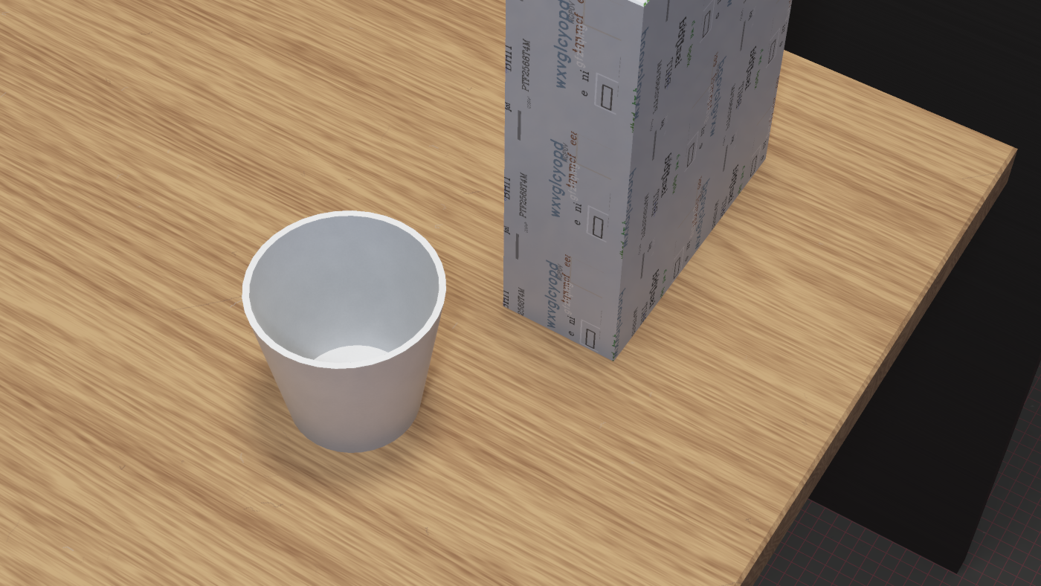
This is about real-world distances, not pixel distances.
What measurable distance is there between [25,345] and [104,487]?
93mm

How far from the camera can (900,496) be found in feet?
5.893

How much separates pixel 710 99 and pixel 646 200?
0.189ft

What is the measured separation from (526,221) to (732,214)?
0.469 feet

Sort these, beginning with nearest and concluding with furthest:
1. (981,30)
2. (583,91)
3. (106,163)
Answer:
(583,91), (106,163), (981,30)

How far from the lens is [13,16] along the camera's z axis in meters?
1.028

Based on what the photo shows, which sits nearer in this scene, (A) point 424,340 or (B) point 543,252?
(A) point 424,340

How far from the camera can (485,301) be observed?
906 millimetres

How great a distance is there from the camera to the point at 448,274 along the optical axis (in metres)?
0.917

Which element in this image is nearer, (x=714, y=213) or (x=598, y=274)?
(x=598, y=274)

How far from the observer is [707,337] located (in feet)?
2.932

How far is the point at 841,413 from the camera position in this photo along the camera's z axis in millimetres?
867

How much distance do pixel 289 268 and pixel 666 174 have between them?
17.3 centimetres

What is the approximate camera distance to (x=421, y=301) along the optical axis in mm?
839

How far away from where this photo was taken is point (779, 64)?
0.911m

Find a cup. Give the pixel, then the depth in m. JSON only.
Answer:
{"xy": [344, 317], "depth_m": 0.871}

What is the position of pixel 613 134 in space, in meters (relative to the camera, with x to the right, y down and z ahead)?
(0.038, -0.065, 0.770)

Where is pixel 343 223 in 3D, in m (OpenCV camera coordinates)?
(-0.079, -0.031, 0.834)
